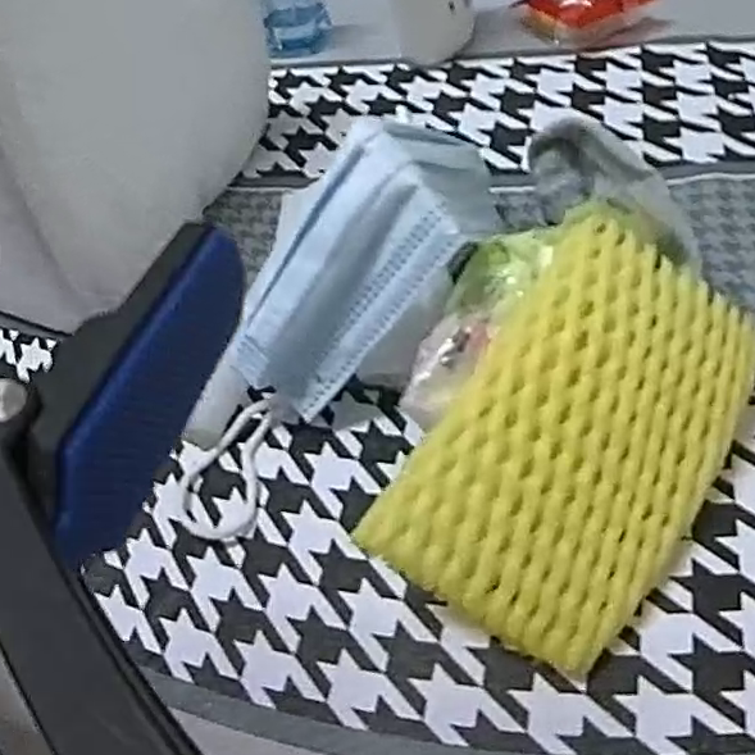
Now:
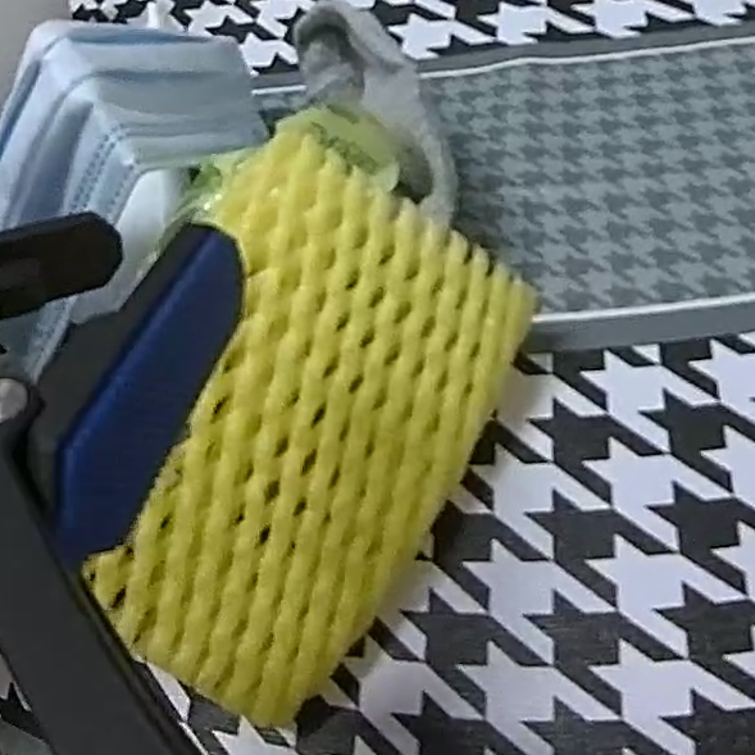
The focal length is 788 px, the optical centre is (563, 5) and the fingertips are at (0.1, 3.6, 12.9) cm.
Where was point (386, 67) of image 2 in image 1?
[633, 173]
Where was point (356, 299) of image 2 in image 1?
[655, 337]
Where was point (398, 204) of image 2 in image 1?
[676, 269]
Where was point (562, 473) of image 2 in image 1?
out of view
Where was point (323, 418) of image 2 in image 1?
[634, 423]
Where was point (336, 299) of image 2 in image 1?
[641, 337]
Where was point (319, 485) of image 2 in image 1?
[630, 472]
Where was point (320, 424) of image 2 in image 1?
[632, 427]
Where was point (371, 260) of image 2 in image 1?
[663, 309]
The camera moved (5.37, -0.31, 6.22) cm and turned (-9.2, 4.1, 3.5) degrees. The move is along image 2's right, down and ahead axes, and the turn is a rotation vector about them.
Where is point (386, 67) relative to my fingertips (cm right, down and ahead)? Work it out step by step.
In image 1: (633, 173)
Lens distortion: small
Corrected for the turn = (633, 173) rotated by (9.2, -4.1, -3.5) degrees = (582, 41)
Disparity in x = 582 - 386 = 196 px
Pixels from centre = 582 - 563 = 19 px
Depth = (focal length * move right - pixels from centre * move ahead) / disparity = (788 * 5.37 - 19 * 6.22) / 196 = (4231.56 - 118.18) / 196 = 4113.38 / 196 = 21.0 cm
Right of the camera = (x - centre x) * depth / focal length = (386 - 563) * 21.0 / 788 = -4.7 cm
Down from the camera = (y - centre y) * depth / focal length = (67 - 5) * 21.0 / 788 = 1.7 cm
From the fingertips = (right, down, depth) - fingertips = (-4.7, 1.7, 21.0) - (0.1, 3.6, 12.9) = (-4.8, -1.9, 8.1) cm
Between the fingers? no
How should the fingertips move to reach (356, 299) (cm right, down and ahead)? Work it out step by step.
In image 1: (655, 337)
Lens distortion: too large to triangulate
Depth: about 13.9 cm
Right of the camera: about -3.9 cm
Down from the camera: about 5.6 cm
From the fingertips = (right, down, depth) - fingertips = (-3.9, 5.6, 13.9) - (0.1, 3.6, 12.9) = (-4.0, 2.0, 1.0) cm
Between the fingers? no
